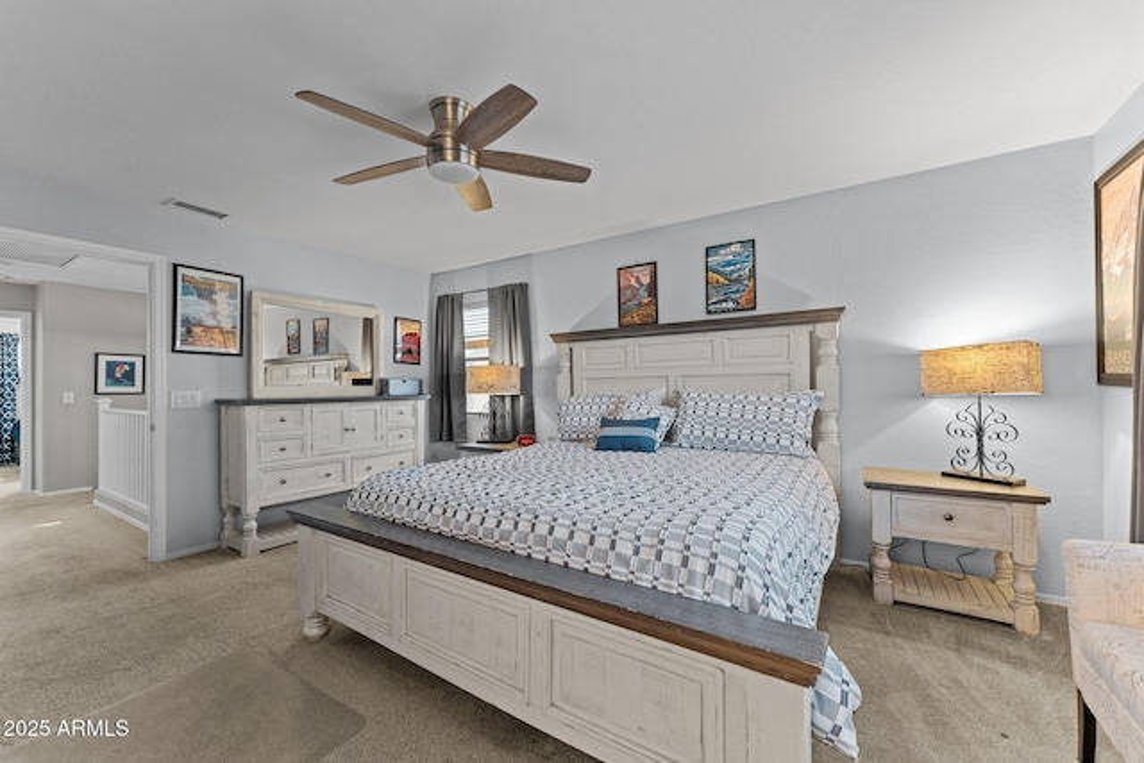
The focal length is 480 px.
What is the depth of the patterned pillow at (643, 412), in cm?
331.6
